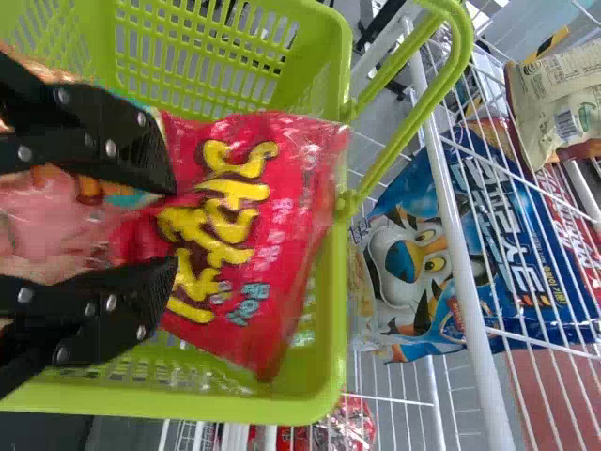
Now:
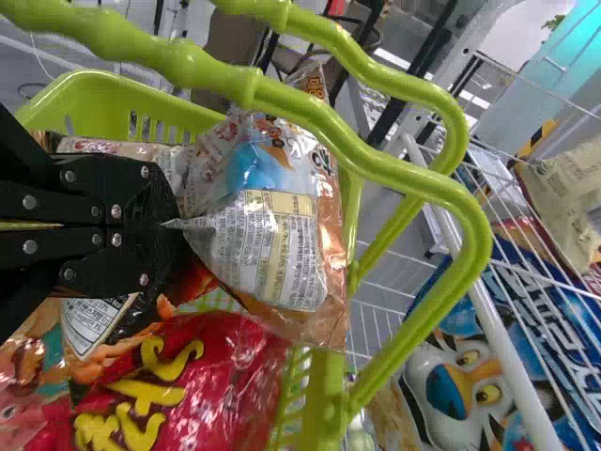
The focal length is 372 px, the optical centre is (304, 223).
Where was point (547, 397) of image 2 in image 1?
[479, 267]
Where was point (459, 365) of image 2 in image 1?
[417, 241]
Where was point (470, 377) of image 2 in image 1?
[424, 250]
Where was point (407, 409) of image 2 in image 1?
[367, 273]
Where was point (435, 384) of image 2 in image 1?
[393, 255]
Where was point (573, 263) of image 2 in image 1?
[531, 162]
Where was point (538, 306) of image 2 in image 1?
[492, 197]
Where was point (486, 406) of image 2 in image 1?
[432, 273]
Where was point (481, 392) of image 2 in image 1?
[429, 262]
